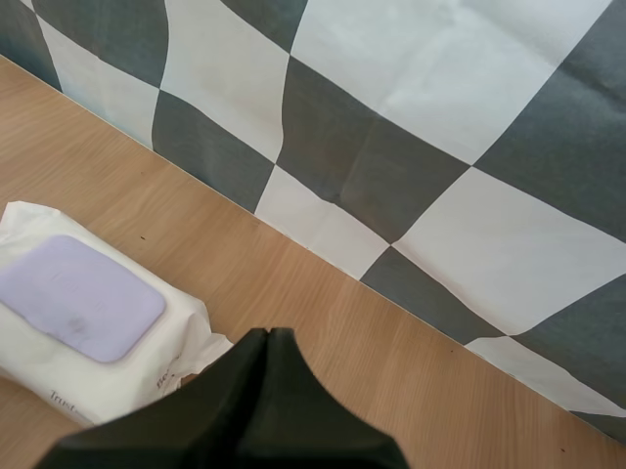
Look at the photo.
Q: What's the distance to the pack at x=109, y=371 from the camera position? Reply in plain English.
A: Roughly 10.6 inches.
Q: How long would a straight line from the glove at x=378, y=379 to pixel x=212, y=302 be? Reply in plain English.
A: This image doesn't seem to have a glove in it.
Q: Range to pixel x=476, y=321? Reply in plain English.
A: About 16.9 inches.
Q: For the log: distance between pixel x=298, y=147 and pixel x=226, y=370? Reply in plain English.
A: It comes to 12.4 inches.
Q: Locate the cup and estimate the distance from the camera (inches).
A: I can't tell, because I don't see any cup.
